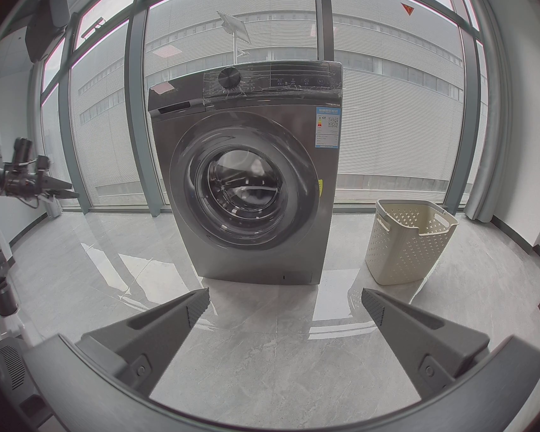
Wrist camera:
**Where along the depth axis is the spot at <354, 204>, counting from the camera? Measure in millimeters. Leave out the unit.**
1318

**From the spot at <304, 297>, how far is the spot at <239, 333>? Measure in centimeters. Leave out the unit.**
30.6

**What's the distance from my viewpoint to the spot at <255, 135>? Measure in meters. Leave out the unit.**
0.429

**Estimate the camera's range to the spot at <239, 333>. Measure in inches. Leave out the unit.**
21.7

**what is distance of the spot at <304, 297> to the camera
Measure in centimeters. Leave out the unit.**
67.2

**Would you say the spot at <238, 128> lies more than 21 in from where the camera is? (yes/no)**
No

